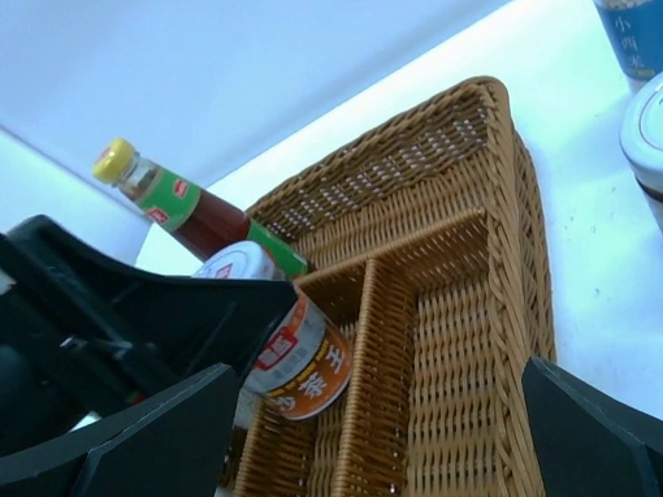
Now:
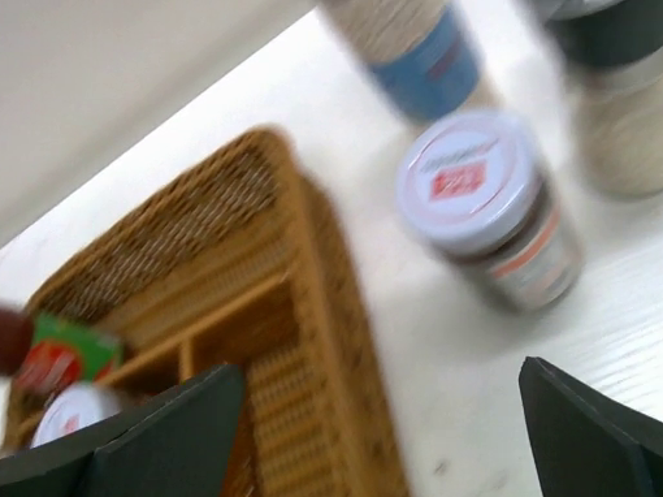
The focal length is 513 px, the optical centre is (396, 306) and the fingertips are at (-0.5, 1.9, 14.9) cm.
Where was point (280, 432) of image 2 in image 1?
[440, 363]
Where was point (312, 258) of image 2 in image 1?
[511, 196]
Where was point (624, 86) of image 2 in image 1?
out of view
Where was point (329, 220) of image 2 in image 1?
[528, 173]
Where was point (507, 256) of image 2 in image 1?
out of view
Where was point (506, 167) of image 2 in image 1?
out of view
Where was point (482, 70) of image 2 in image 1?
out of view
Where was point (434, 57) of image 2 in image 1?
out of view
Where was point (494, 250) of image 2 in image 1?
out of view
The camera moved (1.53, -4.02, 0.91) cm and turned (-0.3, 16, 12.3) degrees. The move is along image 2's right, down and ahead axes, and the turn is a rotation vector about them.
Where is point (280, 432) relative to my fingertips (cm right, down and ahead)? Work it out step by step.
Same point in image 1: (440, 363)
Lens distortion: small
Corrected for the turn = (440, 363) rotated by (0.3, -16, -12.3) degrees = (308, 366)
Parallax in y = 366 - 432 = -66 px
Pixels from centre = 366 - 306 = 60 px
Depth = (focal length × move down - pixels from centre × move ahead) / parallax = (513 × (-4.02) - 60 × 0.91) / (-66) = (-2062.26 - 54.6) / (-66) = -2116.86 / (-66) = 32.1 cm
Right of the camera = (x - centre x) × depth / focal length = (280 - 396) × 32.1 / 513 = -7.3 cm
Down from the camera = (y - centre y) × depth / focal length = (432 - 306) × 32.1 / 513 = 7.9 cm
From the fingertips = (right, down, depth) - fingertips = (-7.3, 7.9, 32.1) - (-0.5, 1.9, 14.9) = (-6.8, 6.0, 17.2) cm
Between the fingers? no
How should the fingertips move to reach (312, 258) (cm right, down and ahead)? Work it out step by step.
Same point in image 1: (511, 196)
Lens distortion: small
Corrected for the turn = (511, 196) rotated by (0.3, -16, -12.3) degrees = (341, 189)
Parallax in y = 189 - 258 = -69 px
Pixels from centre = 189 - 306 = -117 px
Depth = (focal length × move down - pixels from centre × move ahead) / parallax = (513 × (-4.02) - (-117) × 0.91) / (-69) = (-2062.26 - (-106.47)) / (-69) = -1955.79 / (-69) = 28.3 cm
Right of the camera = (x - centre x) × depth / focal length = (312 - 396) × 28.3 / 513 = -4.6 cm
Down from the camera = (y - centre y) × depth / focal length = (258 - 306) × 28.3 / 513 = -2.6 cm
From the fingertips = (right, down, depth) - fingertips = (-4.6, -2.6, 28.3) - (-0.5, 1.9, 14.9) = (-4.1, -4.5, 13.4) cm
Between the fingers? no
